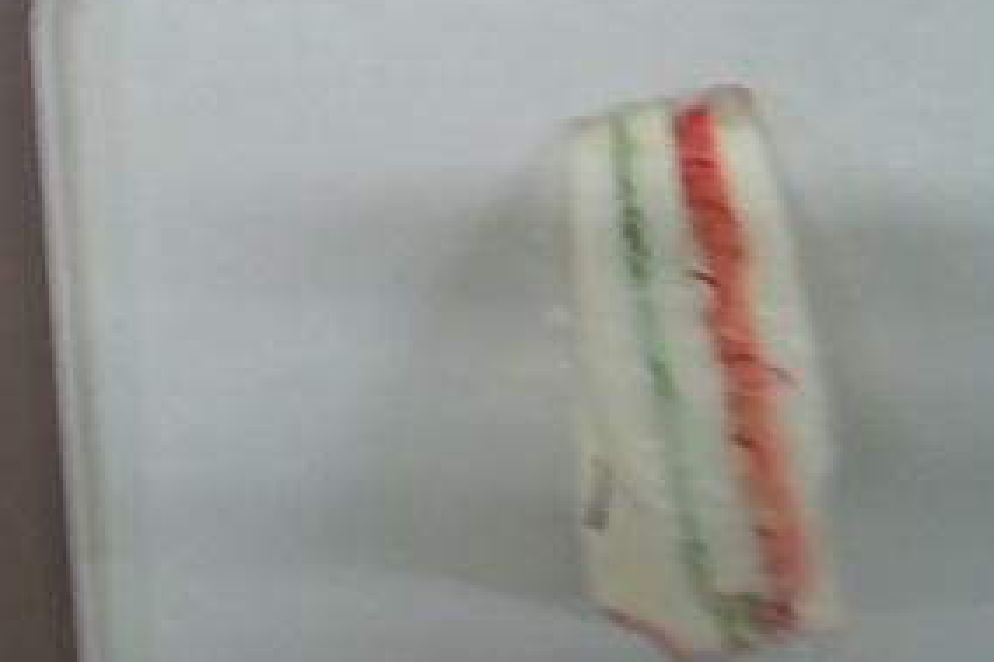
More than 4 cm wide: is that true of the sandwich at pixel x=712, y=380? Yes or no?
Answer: yes
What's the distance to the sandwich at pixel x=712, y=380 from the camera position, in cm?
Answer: 33.9 cm
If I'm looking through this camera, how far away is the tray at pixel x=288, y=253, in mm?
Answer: 380 mm
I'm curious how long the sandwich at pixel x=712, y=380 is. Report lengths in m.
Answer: 0.147 m
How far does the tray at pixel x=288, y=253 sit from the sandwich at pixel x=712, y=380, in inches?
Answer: 4.8 in
